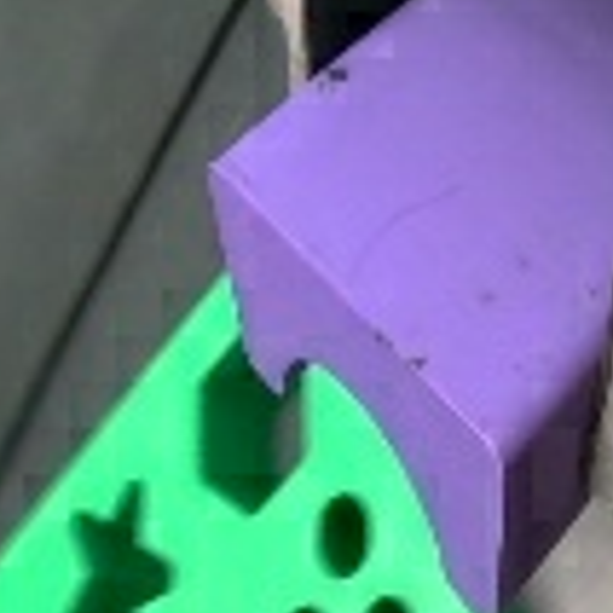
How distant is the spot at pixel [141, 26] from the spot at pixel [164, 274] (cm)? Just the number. 8.3
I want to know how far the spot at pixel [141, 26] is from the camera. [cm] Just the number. 43.3
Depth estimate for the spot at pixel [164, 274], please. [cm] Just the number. 43.8
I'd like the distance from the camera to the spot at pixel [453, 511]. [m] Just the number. 0.133
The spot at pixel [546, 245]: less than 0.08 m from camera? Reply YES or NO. NO.
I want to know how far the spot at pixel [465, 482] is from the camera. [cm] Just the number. 12.6
